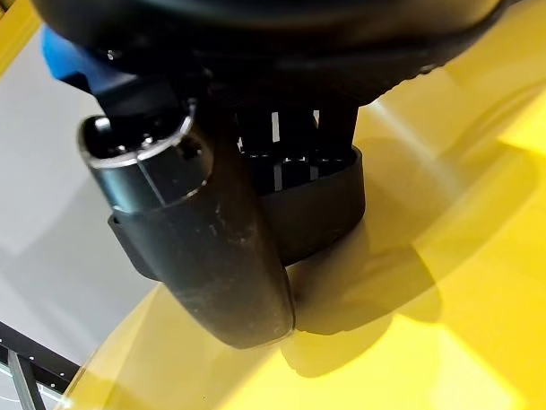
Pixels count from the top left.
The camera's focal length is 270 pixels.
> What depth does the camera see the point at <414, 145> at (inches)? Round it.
5 in
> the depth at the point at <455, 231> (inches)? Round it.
4 in
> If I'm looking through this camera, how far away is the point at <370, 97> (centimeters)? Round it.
7 cm
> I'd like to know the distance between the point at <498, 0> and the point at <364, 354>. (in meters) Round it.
0.09 m
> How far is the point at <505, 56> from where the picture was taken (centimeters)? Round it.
11 cm
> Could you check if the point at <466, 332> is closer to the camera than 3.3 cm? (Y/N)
N
